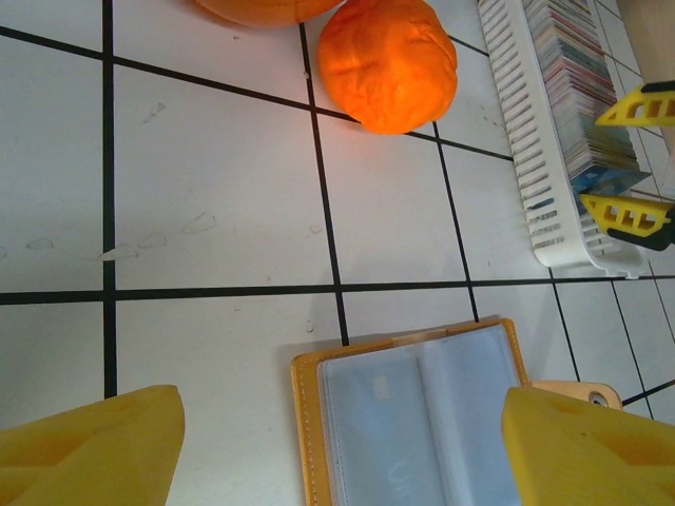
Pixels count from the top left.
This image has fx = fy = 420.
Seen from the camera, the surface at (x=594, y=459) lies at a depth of 62 mm.
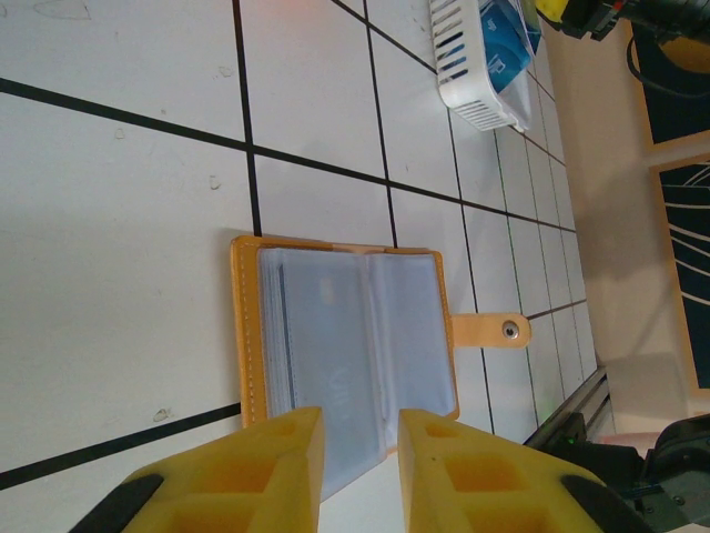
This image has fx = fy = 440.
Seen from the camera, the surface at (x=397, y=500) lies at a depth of 221 mm.
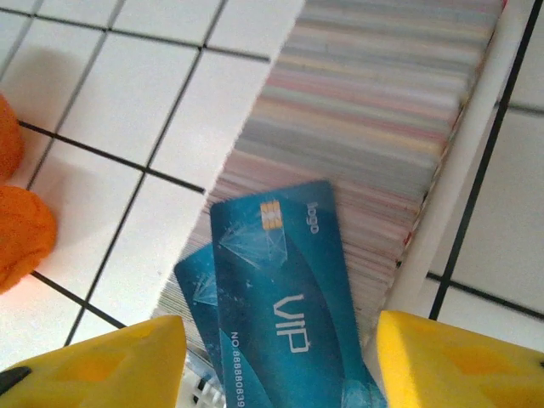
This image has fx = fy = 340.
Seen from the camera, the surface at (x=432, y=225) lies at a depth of 137 mm.
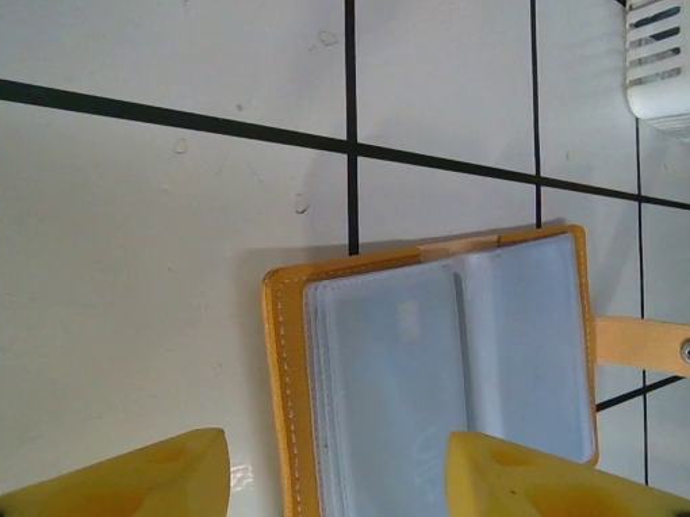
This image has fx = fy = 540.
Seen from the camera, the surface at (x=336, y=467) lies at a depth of 135 mm.
